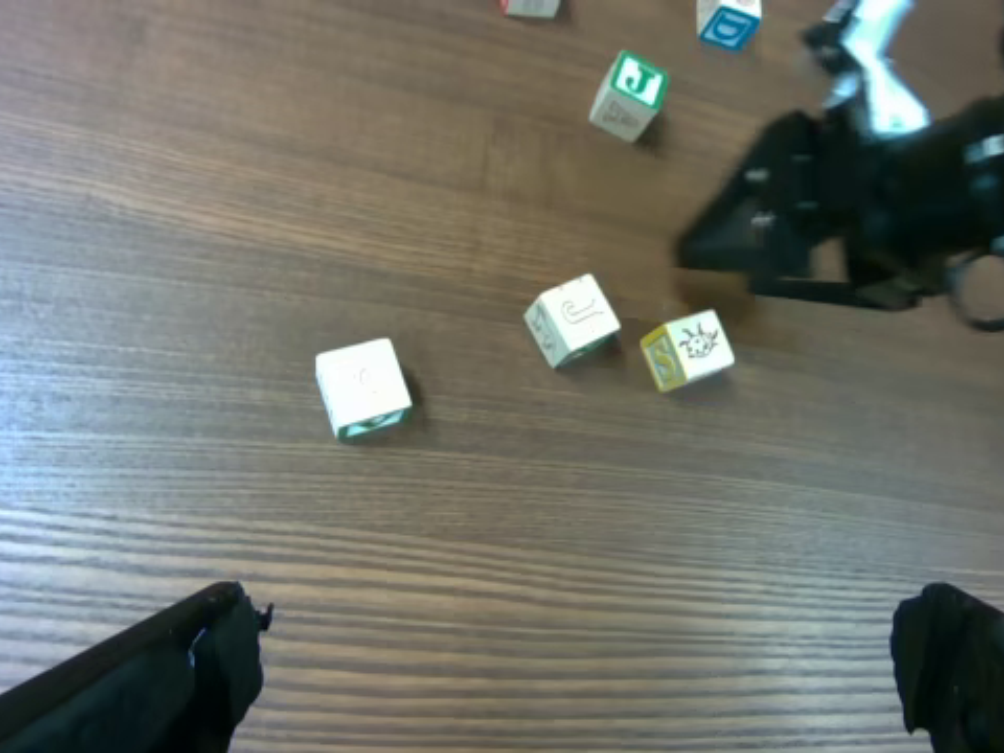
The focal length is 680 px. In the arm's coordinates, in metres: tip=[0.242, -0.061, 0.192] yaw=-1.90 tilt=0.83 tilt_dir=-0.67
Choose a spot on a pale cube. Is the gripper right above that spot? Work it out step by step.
Pale cube: pixel (735, 34)
Where the gripper would land: (412, 601)
Error right in the image ≈ 0.166 m
Error up in the image ≈ 0.342 m
Image right, in the arm's axes = (cos(yaw), sin(yaw)) = (cos(-1.90), sin(-1.90)) = (-0.323, -0.946)
Image up, in the arm's axes = (-sin(yaw), cos(yaw)) = (0.946, -0.323)
Move = error right · image right + error up · image up = 0.166 · (-0.323, -0.946) + 0.342 · (0.946, -0.323) = (0.270, -0.268) m
Goal = tip + move = (0.242, -0.061) + (0.270, -0.268) = (0.512, -0.329) m
Distance to move = √(0.270² + (-0.268)²) = 0.380 m
Lined up (within 0.02 m)? 0.380 ≥ 0.02, so no
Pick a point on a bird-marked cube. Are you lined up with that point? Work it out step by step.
Bird-marked cube: pixel (687, 348)
Where the gripper would land: (412, 601)
Error right in the image ≈ 0.117 m
Error up in the image ≈ 0.118 m
Image right, in the arm's axes = (cos(yaw), sin(yaw)) = (cos(-1.90), sin(-1.90)) = (-0.323, -0.946)
Image up, in the arm's axes = (-sin(yaw), cos(yaw)) = (0.946, -0.323)
Move = error right · image right + error up · image up = 0.117 · (-0.323, -0.946) + 0.118 · (0.946, -0.323) = (0.074, -0.149) m
Goal = tip + move = (0.242, -0.061) + (0.074, -0.149) = (0.316, -0.210) m
Distance to move = √(0.074² + (-0.149)²) = 0.166 m
Lined up (within 0.02 m)? 0.166 ≥ 0.02, so no
